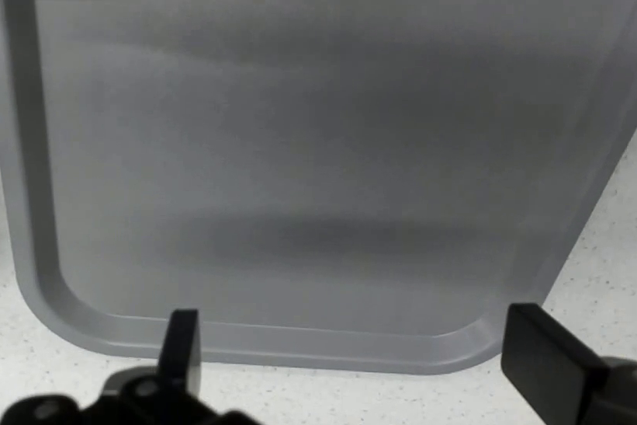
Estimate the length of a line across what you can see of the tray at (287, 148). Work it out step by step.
True span ≈ 30.8 cm
Opposite edges: (3, 183), (606, 183)
Span in the image = 606 − 3 = 603 px
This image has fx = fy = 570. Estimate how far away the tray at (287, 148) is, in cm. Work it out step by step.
Distance from the camera = focal length × true span / span in the image = 570 × 30.8 / 603 = 29.1 cm
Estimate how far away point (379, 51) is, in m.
0.264
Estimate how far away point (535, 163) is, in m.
0.299
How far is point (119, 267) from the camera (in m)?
0.331
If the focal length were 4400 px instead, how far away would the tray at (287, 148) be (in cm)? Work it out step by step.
Distance from the camera = focal length × true span / span in the image = 4400 × 30.8 / 603 = 224.7 cm
